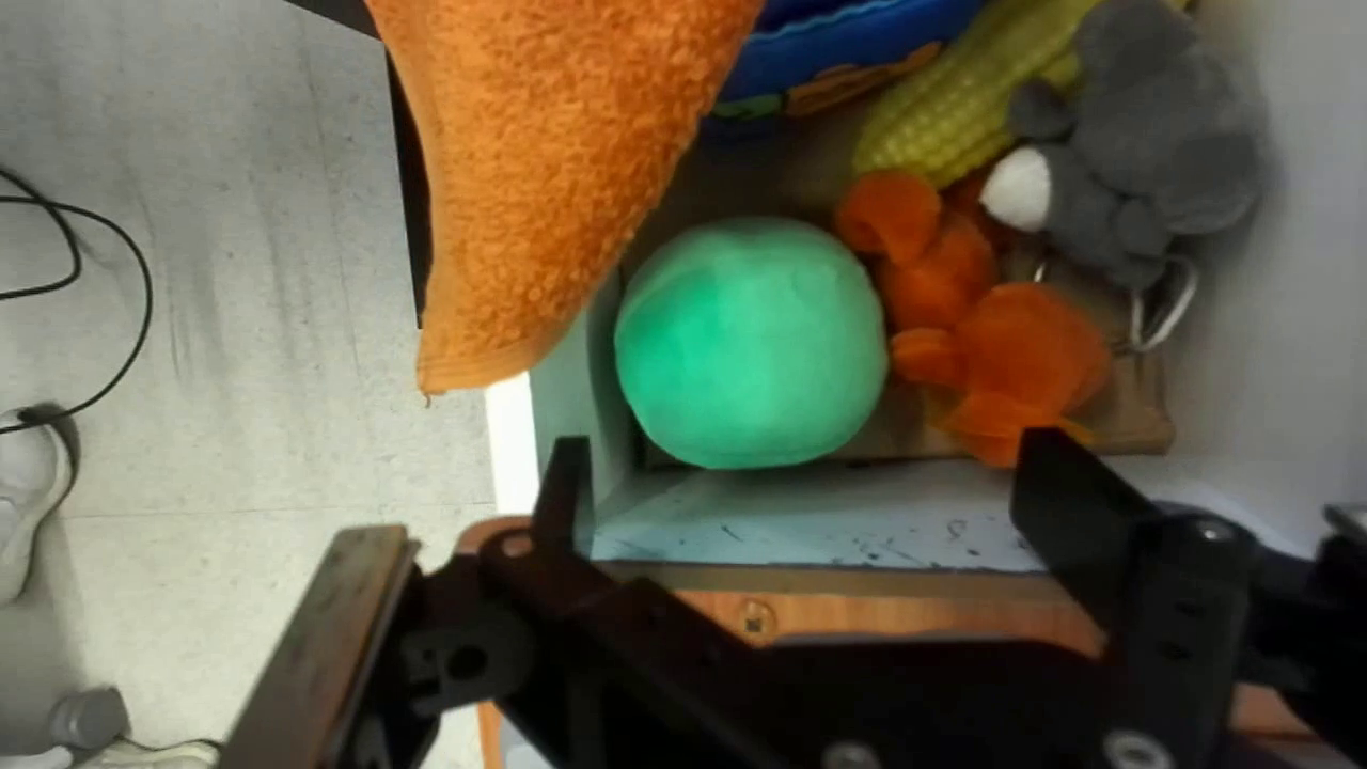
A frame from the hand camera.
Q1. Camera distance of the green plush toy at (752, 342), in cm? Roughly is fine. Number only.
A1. 18

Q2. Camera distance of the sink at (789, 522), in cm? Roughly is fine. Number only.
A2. 18

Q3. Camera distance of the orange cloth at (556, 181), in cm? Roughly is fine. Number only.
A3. 13

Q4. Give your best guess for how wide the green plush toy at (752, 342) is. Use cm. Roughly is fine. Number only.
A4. 7

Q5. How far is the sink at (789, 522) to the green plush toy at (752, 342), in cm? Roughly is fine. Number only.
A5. 4

